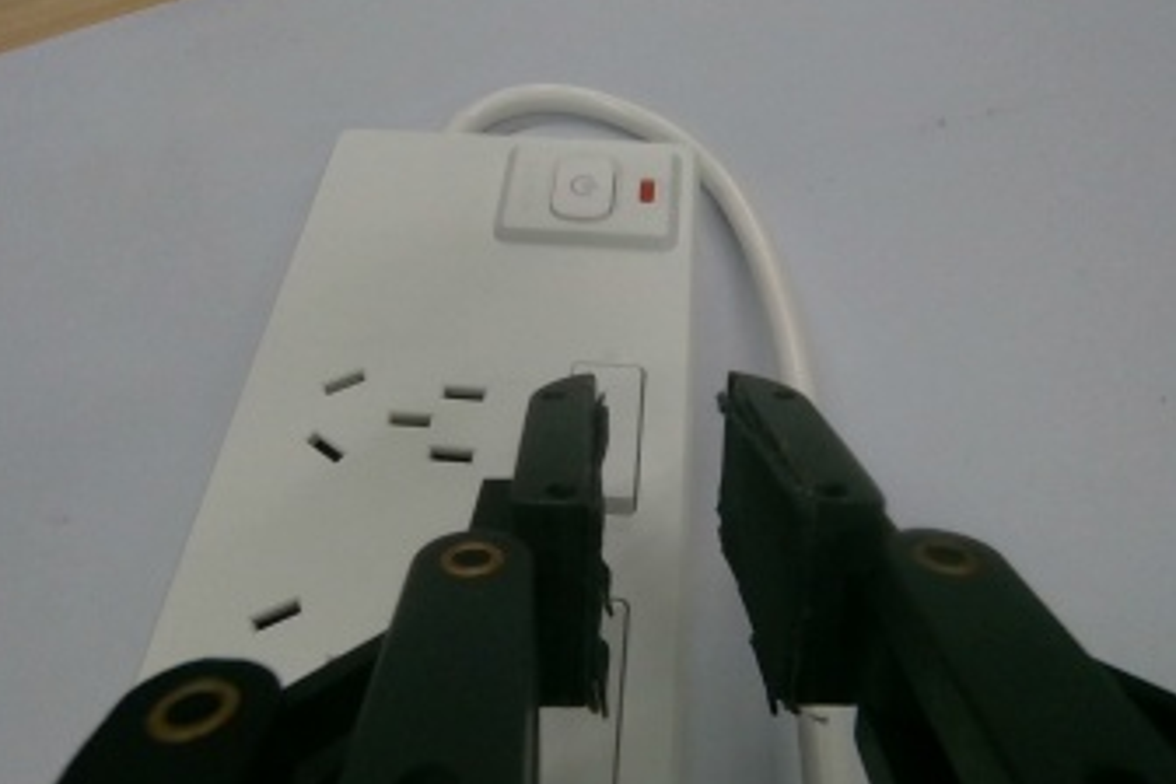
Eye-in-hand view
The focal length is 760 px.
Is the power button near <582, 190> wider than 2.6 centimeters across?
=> no
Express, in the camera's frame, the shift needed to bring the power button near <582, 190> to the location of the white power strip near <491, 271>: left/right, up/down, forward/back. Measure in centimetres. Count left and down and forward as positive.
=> (1.9, 1.9, -0.7)
